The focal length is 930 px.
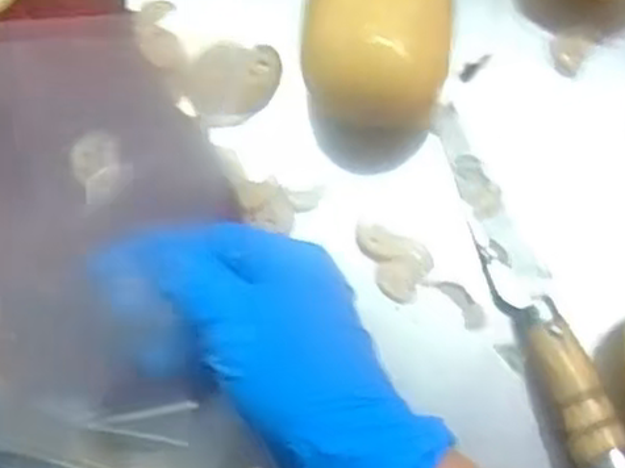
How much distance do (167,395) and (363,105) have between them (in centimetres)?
16.2

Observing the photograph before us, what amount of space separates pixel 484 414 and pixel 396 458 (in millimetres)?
141

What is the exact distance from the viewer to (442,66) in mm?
445

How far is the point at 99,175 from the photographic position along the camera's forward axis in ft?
1.42

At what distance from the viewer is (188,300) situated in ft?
1.17

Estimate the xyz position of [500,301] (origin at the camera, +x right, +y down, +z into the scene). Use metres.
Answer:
(0.092, 0.033, 0.457)

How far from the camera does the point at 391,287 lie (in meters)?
0.46

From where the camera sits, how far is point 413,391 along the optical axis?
453mm

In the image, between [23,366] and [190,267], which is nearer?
[190,267]

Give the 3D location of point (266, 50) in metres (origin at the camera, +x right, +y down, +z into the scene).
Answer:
(-0.024, -0.096, 0.488)

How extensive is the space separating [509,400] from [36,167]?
9.87 inches

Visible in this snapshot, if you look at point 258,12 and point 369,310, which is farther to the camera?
point 258,12

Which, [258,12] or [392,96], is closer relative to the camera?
[392,96]

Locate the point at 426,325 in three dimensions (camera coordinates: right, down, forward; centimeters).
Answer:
(5.6, 4.5, 45.8)

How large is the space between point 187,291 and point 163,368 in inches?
2.00

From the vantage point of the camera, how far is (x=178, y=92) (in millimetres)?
479

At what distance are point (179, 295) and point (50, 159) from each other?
11.8cm

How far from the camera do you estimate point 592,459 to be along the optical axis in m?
0.42

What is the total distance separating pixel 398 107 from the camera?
1.446 ft

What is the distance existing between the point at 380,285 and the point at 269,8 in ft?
0.55

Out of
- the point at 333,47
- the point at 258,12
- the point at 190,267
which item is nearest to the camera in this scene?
the point at 190,267

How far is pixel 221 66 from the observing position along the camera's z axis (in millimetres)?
484

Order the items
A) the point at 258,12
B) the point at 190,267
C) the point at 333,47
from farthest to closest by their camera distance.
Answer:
the point at 258,12, the point at 333,47, the point at 190,267
